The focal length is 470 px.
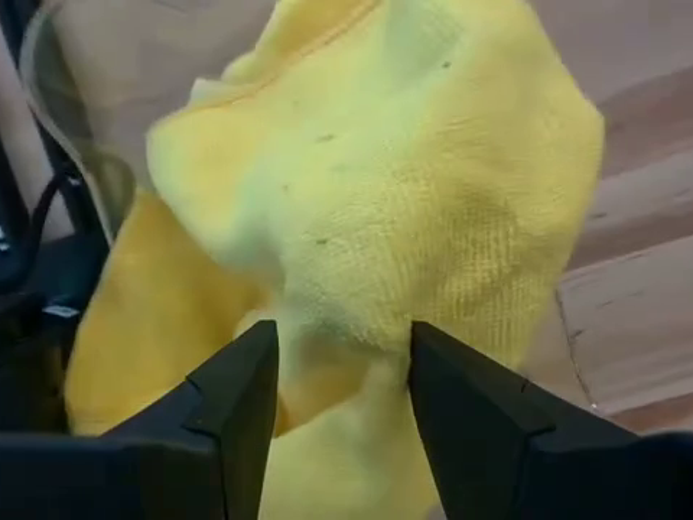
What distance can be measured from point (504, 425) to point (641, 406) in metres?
0.274

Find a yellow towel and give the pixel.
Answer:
(402,188)

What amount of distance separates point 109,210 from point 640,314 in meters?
0.311

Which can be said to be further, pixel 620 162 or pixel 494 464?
pixel 620 162

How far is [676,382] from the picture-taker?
0.285 metres

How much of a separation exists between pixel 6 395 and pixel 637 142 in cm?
31.1

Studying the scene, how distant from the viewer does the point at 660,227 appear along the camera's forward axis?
27.4 centimetres

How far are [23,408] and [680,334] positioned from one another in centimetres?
32.4

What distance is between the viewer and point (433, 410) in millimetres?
90

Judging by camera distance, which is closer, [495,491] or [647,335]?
[495,491]

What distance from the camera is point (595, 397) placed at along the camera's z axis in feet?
0.939

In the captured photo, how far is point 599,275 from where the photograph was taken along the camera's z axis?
277 mm

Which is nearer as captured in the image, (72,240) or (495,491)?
(495,491)

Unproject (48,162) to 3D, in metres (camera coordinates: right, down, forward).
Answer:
(-0.176, -0.058, 0.260)

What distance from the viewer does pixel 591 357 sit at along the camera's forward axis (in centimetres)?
28.3

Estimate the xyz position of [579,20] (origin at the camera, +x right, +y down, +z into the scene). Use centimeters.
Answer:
(12.3, -12.7, 26.0)

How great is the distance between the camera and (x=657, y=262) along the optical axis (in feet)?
0.907

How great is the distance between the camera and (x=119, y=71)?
0.849ft
